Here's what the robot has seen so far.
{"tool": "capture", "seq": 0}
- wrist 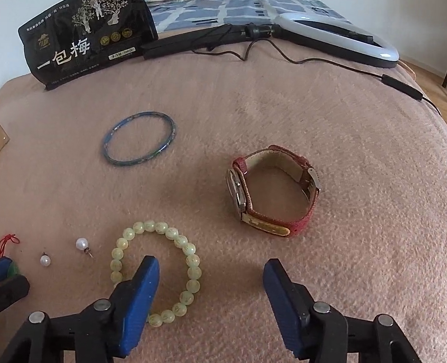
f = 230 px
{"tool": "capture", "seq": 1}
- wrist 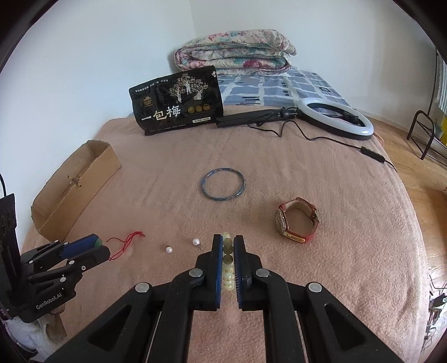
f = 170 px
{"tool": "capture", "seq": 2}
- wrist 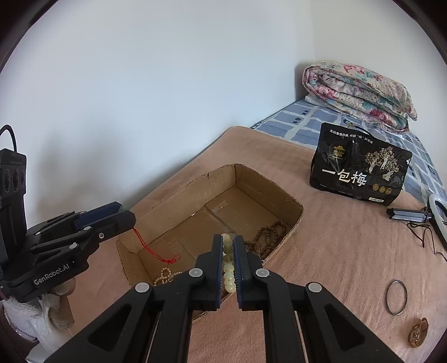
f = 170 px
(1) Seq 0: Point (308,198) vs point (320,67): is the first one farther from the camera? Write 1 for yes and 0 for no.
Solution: 0
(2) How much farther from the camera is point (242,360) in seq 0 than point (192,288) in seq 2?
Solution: 2.7 centimetres.
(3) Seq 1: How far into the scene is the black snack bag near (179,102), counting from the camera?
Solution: 38.0 centimetres.
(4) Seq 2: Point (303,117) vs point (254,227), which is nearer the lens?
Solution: Point (254,227).
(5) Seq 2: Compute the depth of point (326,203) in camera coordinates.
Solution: 31.5 centimetres.
